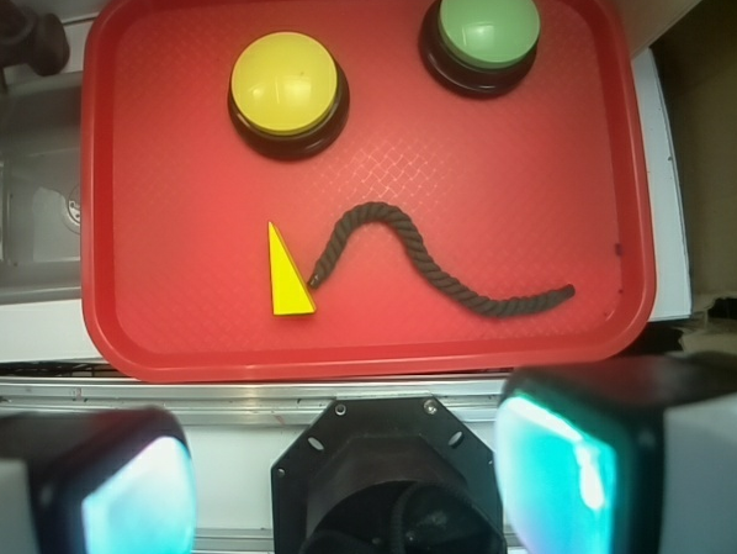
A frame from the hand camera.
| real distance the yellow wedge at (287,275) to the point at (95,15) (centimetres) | 27 |
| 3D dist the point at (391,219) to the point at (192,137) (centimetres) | 16 |
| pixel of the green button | (482,33) |
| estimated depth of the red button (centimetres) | can't see any red button |
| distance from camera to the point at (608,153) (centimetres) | 31 |
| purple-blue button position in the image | not in frame |
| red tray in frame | yes |
